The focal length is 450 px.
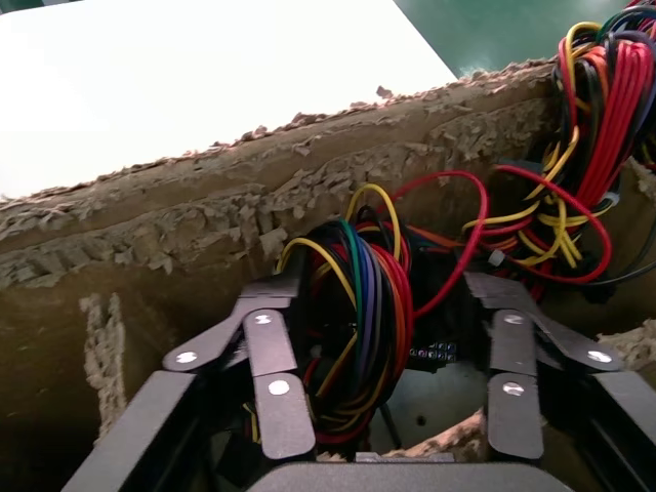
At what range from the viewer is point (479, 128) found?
162mm

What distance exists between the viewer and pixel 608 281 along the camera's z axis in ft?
0.50

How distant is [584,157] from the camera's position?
0.488 feet

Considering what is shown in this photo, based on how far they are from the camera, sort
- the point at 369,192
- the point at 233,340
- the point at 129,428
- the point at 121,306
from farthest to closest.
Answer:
the point at 369,192 > the point at 121,306 > the point at 233,340 > the point at 129,428

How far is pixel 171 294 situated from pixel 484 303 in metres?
0.11

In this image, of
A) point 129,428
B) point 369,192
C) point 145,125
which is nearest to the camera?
point 129,428

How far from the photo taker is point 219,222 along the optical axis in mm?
151

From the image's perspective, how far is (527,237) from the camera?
0.17 meters

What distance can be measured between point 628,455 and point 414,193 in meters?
0.11

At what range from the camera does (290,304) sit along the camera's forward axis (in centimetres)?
12.4

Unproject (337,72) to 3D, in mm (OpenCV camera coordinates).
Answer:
(13, -228, 588)

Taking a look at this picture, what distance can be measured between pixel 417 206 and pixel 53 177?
1.585ft

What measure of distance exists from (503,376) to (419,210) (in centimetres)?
9.8

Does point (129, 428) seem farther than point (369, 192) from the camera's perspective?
No

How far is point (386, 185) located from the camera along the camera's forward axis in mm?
164

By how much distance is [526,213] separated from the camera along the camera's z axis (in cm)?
15.7

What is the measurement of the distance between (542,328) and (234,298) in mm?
115

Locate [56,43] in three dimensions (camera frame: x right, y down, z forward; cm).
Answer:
(-38.1, -28.5, 64.8)

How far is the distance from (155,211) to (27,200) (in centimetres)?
3.4

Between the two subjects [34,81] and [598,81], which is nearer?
[598,81]

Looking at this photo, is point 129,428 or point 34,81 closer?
point 129,428

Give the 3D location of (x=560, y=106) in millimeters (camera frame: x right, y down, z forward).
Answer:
(89, -53, 166)

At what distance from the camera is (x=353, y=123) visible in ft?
0.48
